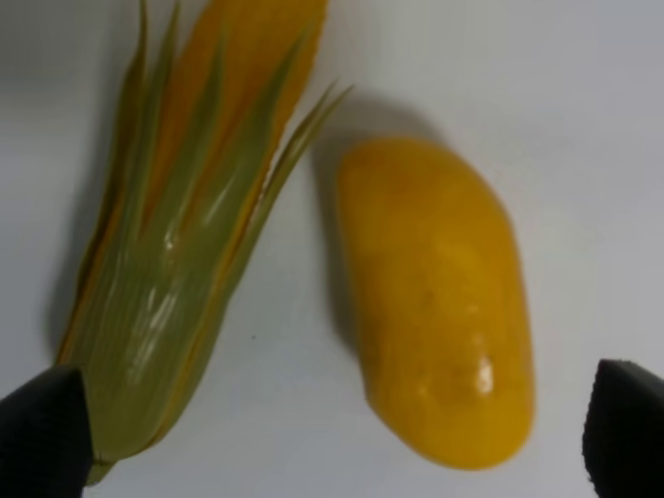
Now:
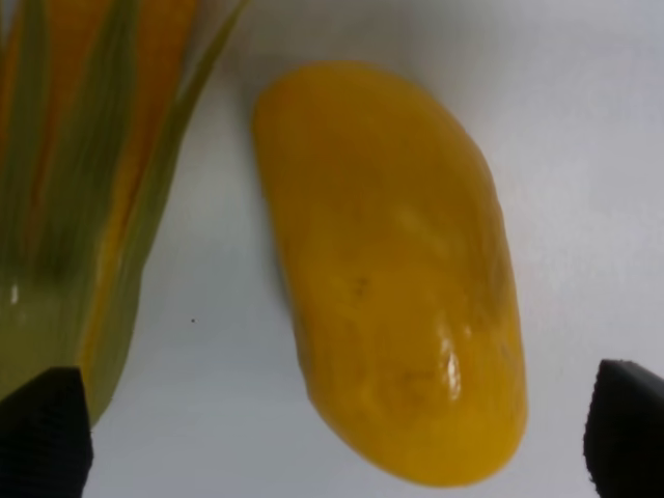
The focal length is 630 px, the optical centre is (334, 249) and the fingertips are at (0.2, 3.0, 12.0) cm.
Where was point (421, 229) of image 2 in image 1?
[471, 256]
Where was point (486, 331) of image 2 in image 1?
[512, 340]
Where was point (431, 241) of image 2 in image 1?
[476, 265]
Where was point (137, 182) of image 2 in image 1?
[248, 218]
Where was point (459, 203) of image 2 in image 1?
[496, 238]
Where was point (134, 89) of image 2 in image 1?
[268, 145]
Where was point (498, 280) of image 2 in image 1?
[520, 300]
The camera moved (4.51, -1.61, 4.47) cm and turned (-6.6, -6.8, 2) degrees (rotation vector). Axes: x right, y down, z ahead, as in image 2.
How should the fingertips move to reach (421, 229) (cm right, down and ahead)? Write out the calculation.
Same point in image 1: (471, 256)
Lens distortion: small
With the camera's turn undone = (471, 256) rotated by (6.6, 6.8, -2) degrees = (552, 176)
Parallax in x = 552 − 421 = 131 px
Pixels from centre = 552 − 334 = 218 px
Depth = (focal length × move right − pixels from centre × move ahead) ÷ parallax = (630 × 4.51 − 218 × 4.47) ÷ 131 = (2841.3 − 974.46) ÷ 131 = 1866.84 ÷ 131 = 14.3 cm
Right of the camera = (x − centre x) × depth ÷ focal length = (421 − 334) × 14.3 ÷ 630 = 2.0 cm
Down from the camera = (y − centre y) × depth ÷ focal length = (229 − 249) × 14.3 ÷ 630 = -0.5 cm
Offset = (right, down, depth) − fingertips = (2.0, -0.5, 14.3) − (0.2, 3.0, 12.0) = (1.8, -3.5, 2.3) cm
Would the fingertips close on that exact spot? no
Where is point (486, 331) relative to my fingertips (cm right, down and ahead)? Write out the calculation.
Same point in image 1: (512, 340)
Lens distortion: small
With the camera's turn undone = (512, 340) rotated by (6.6, 6.8, -2) degrees = (596, 261)
Parallax in x = 596 − 486 = 110 px
Pixels from centre = 596 − 334 = 262 px
Depth = (focal length × move right − pixels from centre × move ahead) ÷ parallax = (630 × 4.51 − 262 × 4.47) ÷ 110 = (2841.3 − 1171.14) ÷ 110 = 1670.16 ÷ 110 = 15.2 cm
Right of the camera = (x − centre x) × depth ÷ focal length = (486 − 334) × 15.2 ÷ 630 = 3.7 cm
Down from the camera = (y − centre y) × depth ÷ focal length = (331 − 249) × 15.2 ÷ 630 = 2.0 cm
Offset = (right, down, depth) − fingertips = (3.7, 2.0, 15.2) − (0.2, 3.0, 12.0) = (3.5, -1.0, 3.2) cm
Would the fingertips close on that exact spot? no
